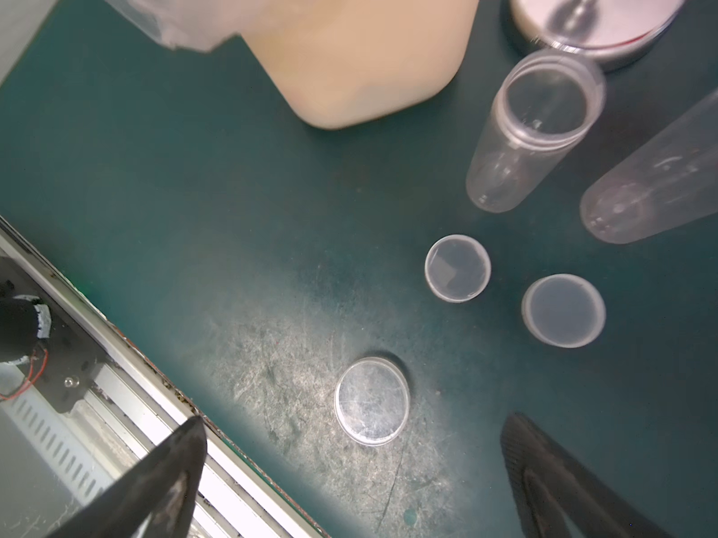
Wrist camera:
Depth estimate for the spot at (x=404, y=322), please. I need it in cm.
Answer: 27.9 cm, roughly.
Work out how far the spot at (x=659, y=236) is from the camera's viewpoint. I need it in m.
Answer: Close to 0.256 m.
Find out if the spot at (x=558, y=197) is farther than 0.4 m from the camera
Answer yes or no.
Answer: no
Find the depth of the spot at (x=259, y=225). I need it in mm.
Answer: Maybe 316 mm.
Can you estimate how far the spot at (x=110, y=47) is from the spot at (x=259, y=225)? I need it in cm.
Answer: Close to 33.6 cm.
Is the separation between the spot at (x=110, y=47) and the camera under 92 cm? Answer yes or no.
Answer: yes
